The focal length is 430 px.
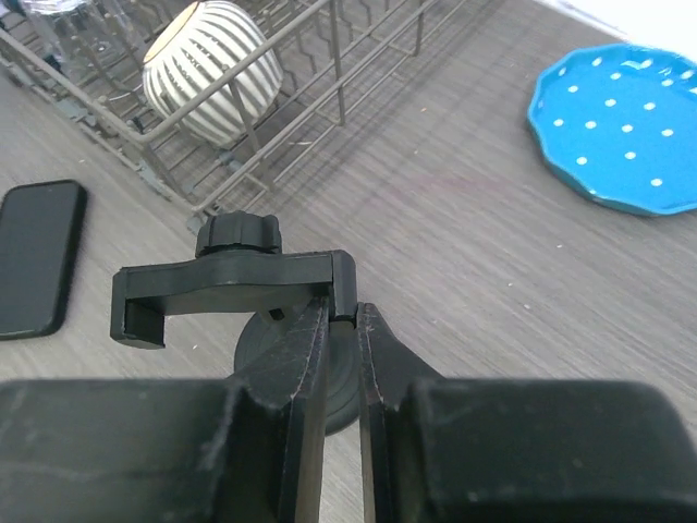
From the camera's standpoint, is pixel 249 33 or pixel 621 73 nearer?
pixel 249 33

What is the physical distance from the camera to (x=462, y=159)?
40.1 centimetres

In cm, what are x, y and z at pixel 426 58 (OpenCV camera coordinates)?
(8.2, -21.9, 45.9)

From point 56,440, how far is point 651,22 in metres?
0.616

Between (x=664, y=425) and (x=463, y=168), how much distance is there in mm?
387

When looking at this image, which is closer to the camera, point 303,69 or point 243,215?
point 243,215

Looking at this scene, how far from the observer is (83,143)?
0.431 m

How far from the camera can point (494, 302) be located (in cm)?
34.1

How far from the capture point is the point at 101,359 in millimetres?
336

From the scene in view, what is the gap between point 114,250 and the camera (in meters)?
0.377

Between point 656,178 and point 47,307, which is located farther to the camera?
point 656,178

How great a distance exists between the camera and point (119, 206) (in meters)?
0.396

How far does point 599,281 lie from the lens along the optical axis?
34.4 centimetres

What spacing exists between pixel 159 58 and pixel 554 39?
0.409m

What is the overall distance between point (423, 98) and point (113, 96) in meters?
0.302

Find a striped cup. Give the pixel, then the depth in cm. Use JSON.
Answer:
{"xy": [212, 55], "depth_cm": 28.4}

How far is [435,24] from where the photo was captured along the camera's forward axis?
0.481m

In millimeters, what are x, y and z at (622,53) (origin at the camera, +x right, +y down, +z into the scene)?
(273, -208, 423)
